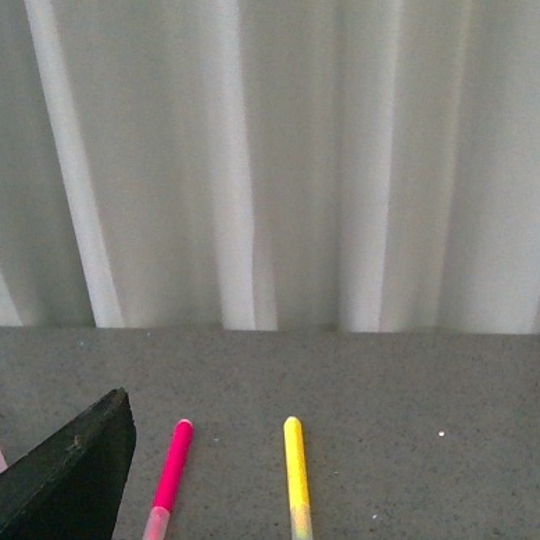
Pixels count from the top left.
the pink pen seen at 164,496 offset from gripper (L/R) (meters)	left by 0.119
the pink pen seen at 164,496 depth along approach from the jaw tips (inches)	8.4
